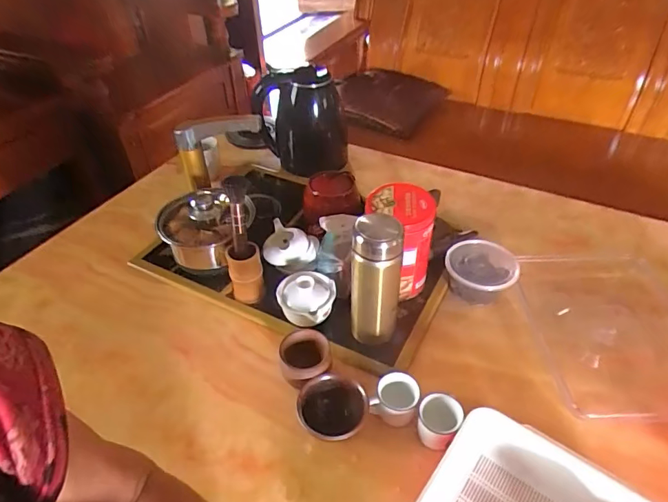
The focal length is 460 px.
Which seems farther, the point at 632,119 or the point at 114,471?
the point at 632,119

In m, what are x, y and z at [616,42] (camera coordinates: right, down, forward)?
(0.880, -0.648, 1.440)

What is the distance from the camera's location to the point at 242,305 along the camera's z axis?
2.399 feet

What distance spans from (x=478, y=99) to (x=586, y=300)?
3.212 feet

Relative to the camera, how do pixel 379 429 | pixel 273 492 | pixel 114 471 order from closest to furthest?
pixel 114 471, pixel 273 492, pixel 379 429

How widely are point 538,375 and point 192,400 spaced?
48.1 cm

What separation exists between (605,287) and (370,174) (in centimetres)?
47.8

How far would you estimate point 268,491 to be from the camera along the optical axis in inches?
21.31

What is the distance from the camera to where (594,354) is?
67.4 centimetres

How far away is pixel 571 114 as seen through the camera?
1.53 meters

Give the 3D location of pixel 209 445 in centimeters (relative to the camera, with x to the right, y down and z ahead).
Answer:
(-15.6, 24.3, 57.9)

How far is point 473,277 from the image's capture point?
0.73 m

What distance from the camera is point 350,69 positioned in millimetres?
1317

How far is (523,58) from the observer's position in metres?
1.50

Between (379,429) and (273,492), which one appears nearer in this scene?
(273,492)

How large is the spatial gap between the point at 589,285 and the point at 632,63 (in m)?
1.07

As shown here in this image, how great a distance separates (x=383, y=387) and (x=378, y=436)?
64 millimetres

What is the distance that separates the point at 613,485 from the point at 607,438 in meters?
0.11

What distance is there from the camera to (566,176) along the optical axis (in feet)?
4.96

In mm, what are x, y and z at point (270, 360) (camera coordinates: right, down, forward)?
(-91, 159, 670)

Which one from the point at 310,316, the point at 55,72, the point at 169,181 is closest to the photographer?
the point at 310,316

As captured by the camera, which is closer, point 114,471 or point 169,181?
point 114,471

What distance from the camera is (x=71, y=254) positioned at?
31.71 inches
